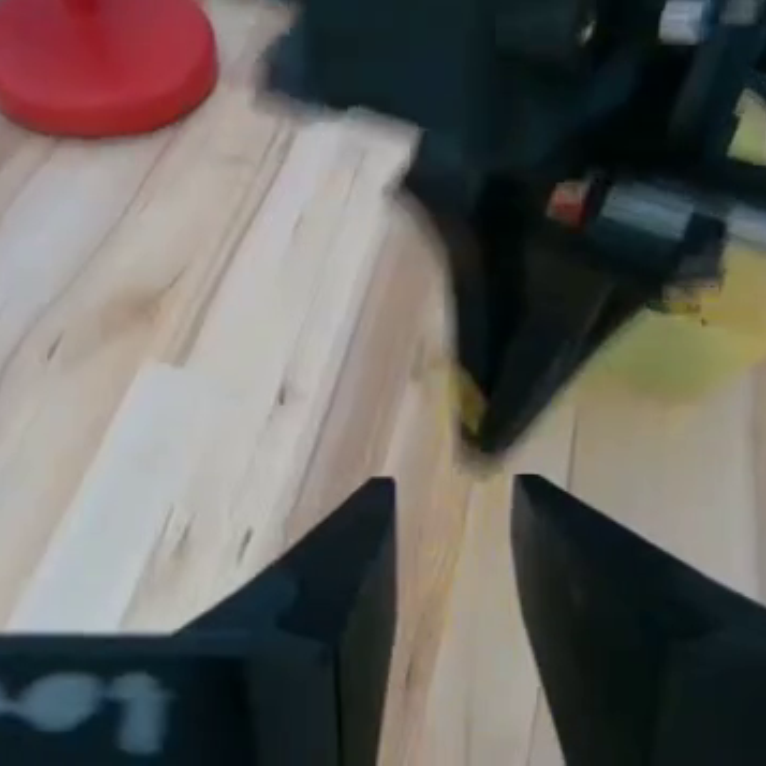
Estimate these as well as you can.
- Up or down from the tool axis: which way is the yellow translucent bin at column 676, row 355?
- Shift down.
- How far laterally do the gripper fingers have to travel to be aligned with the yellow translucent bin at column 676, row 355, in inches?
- I'd say 5.0 in right.
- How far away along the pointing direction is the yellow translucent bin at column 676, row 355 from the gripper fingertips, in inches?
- 9.2 in in the pointing direction.
